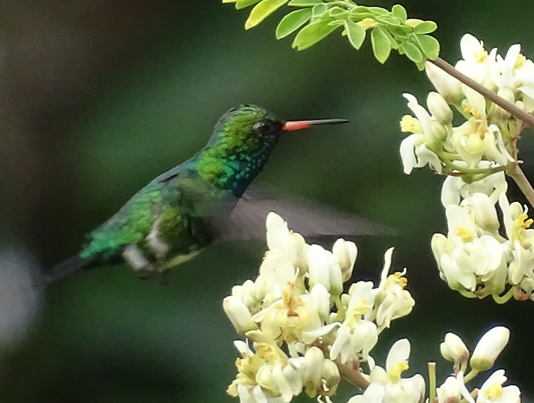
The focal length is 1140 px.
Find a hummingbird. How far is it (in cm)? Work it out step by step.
Position in the image: (195, 199)
Edge pixels: (47, 280), (344, 120)
Size in the image = √((344 - 47)² + (280 - 120)²) = 337 px
Physical size ≈ 9.7 cm
Depth = focal length × physical size / size in the image = 1140 × 9.7 / 337 = 32.8 cm
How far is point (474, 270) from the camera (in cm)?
24.0
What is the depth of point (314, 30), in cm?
23.2
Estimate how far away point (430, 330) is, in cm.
44.7
